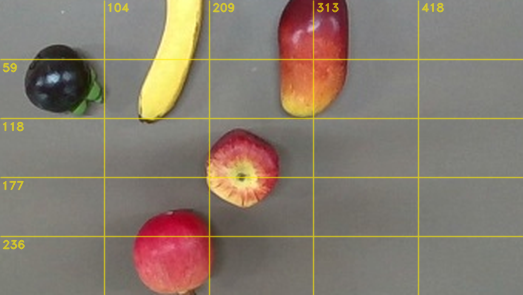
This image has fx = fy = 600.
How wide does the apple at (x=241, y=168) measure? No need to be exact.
7 centimetres
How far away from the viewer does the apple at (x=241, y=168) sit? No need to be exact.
54 centimetres
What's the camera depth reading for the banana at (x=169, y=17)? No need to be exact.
55 centimetres
